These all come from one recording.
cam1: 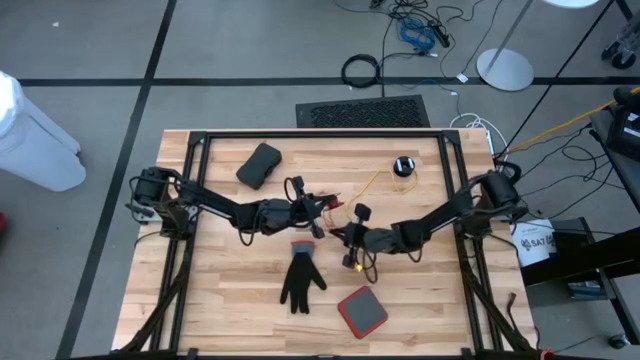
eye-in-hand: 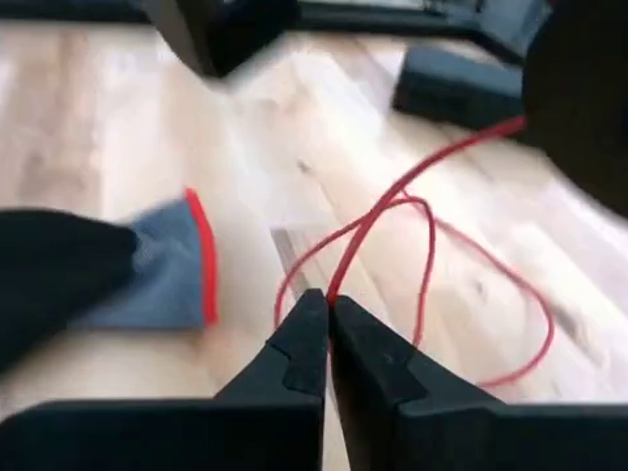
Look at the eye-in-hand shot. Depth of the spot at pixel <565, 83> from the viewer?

~0.093 m.

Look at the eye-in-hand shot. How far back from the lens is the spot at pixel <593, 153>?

~0.100 m.

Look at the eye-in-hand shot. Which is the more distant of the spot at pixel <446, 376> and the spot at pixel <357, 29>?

The spot at pixel <357, 29>.

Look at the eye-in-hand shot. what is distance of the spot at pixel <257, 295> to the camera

~0.203 m.

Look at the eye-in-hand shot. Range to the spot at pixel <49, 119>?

~0.281 m.

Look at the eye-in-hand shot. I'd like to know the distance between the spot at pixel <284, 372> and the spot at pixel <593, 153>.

~0.086 m.

